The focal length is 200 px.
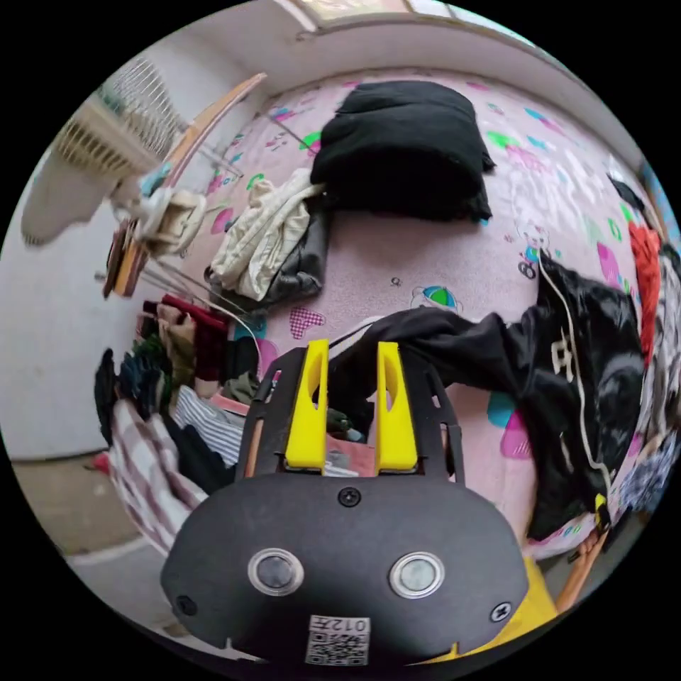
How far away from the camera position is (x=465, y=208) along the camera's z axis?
422 mm
